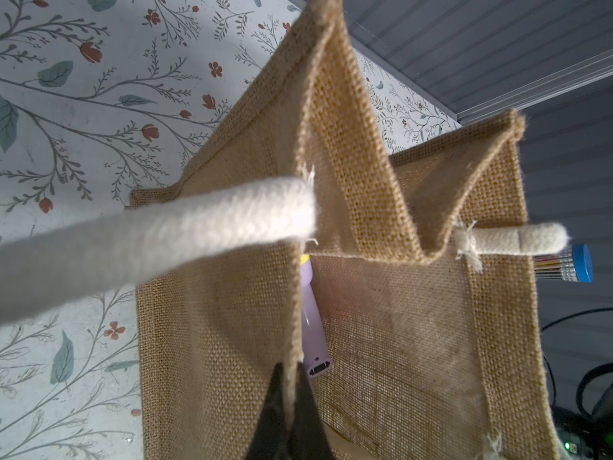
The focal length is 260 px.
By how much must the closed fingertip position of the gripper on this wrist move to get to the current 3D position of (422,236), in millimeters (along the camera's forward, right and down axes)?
(7, 52, -48)

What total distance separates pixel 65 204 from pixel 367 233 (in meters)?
0.239

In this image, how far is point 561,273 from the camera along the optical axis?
0.525 metres

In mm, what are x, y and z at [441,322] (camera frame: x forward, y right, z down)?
(168, 83, 54)

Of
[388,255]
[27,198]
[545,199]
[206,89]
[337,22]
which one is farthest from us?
[545,199]

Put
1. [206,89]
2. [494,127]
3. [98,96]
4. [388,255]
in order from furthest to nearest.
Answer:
[206,89]
[98,96]
[494,127]
[388,255]

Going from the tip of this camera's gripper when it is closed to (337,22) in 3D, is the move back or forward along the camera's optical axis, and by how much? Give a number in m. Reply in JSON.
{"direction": "back", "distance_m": 0.027}

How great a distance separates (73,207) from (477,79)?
0.789 metres

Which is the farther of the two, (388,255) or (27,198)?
(27,198)

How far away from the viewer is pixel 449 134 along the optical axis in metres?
0.141

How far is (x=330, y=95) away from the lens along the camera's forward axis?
8.0 cm

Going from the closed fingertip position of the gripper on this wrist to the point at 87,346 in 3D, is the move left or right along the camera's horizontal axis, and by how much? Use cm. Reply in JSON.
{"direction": "left", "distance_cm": 17.0}

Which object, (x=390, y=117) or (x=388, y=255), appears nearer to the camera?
(x=388, y=255)

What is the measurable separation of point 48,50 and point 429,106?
0.666 m

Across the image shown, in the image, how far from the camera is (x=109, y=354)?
0.203 metres

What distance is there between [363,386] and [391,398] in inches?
0.94

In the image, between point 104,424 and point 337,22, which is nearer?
point 337,22

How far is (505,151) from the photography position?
12.8 cm

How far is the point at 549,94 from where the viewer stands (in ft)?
2.042

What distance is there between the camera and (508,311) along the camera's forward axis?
0.474 ft

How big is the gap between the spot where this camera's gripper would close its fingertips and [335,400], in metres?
0.164

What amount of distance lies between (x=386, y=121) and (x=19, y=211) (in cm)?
52.0

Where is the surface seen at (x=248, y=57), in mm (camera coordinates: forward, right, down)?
(319, -74, -203)

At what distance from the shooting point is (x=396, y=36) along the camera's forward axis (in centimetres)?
49.8

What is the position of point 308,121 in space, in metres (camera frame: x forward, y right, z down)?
(0.087, 0.001, -0.034)

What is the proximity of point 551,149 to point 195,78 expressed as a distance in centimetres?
76.4

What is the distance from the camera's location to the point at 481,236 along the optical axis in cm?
13.9
